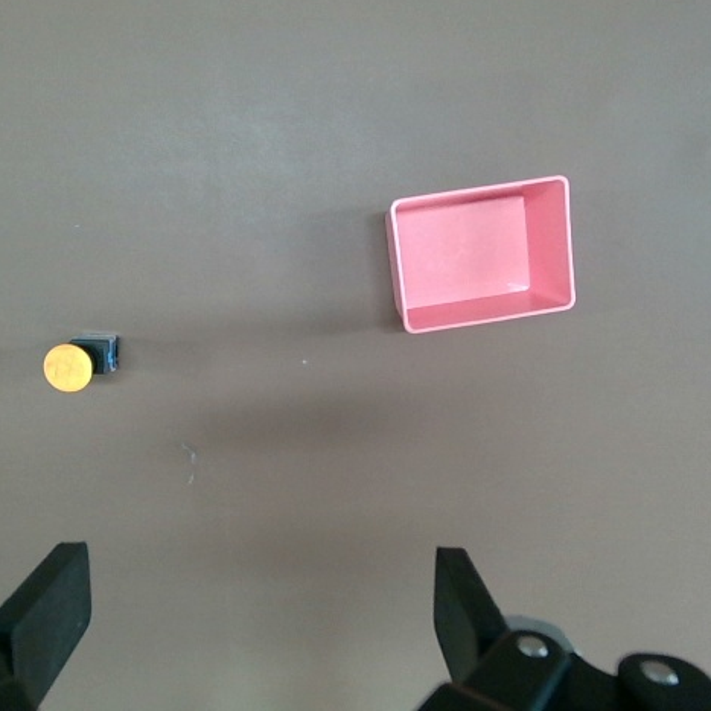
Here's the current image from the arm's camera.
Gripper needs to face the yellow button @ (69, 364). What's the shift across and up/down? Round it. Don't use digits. Eighteen centimetres to the left; one centimetre up.
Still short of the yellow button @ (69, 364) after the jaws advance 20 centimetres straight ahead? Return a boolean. True
